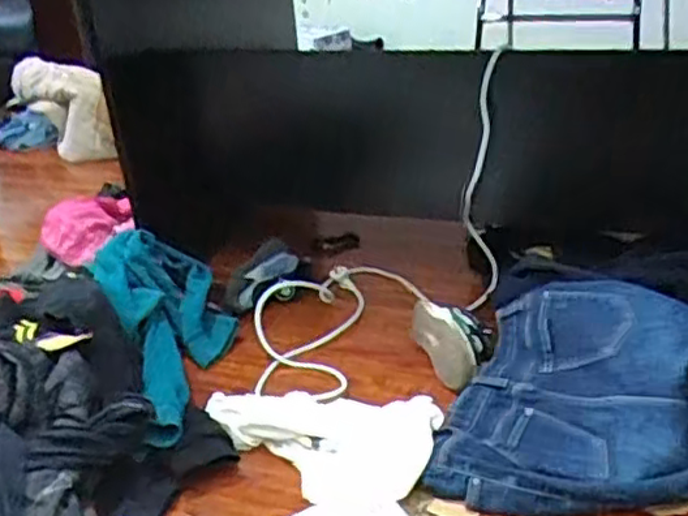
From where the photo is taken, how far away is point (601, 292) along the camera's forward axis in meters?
1.12

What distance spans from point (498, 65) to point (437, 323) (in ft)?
1.48

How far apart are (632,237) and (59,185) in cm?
197.0

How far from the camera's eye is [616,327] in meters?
1.07

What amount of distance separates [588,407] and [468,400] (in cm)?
16.0

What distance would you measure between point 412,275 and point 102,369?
0.67 m

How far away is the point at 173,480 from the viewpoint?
1.06 m

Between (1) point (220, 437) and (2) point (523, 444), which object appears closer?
(2) point (523, 444)

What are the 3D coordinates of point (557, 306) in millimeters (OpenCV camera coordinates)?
(307, 71, 1134)

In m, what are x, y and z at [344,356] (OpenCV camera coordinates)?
(0.001, 0.164, 1.307)

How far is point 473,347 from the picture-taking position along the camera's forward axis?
4.022ft

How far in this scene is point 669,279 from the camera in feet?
4.12

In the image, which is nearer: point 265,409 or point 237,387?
point 265,409

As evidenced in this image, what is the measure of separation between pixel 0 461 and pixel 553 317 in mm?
751

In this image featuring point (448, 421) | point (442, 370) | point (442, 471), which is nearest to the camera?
point (442, 471)

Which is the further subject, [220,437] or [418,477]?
[220,437]

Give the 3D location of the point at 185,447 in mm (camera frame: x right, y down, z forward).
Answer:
(-221, 264, 1091)

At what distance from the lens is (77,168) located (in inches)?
102.11

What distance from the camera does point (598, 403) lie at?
3.394 ft

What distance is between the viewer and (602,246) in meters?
1.34

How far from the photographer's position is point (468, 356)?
3.917 feet

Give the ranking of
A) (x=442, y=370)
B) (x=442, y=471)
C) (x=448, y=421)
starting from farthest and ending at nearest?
(x=442, y=370) → (x=448, y=421) → (x=442, y=471)

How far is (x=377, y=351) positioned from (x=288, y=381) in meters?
0.16
